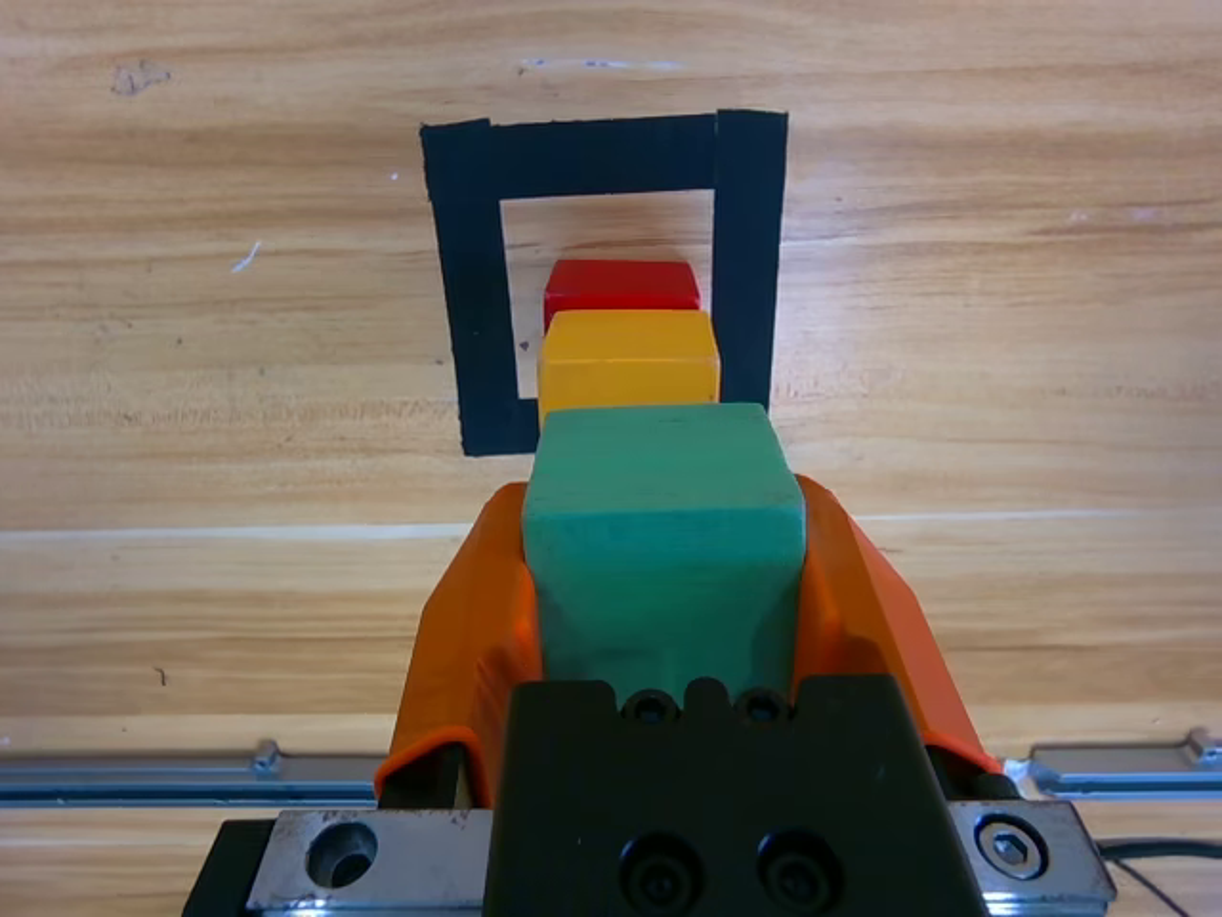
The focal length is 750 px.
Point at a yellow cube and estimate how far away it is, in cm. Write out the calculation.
Position in the image: (627, 365)
Edges: (538, 373), (715, 342)
Size in pixels = sqrt((715 - 538)^2 + (373 - 342)^2) = 180 px
Actual size: about 3.9 cm
Depth = focal length * actual size / size in pixels = 750 * 3.9 / 180 = 16.2 cm
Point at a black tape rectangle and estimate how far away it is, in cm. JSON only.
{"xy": [464, 289], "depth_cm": 23.0}
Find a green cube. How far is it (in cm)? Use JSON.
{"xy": [663, 514], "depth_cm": 11.0}
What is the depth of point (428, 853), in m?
0.075
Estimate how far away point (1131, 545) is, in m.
0.267
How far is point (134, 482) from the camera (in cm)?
26.4
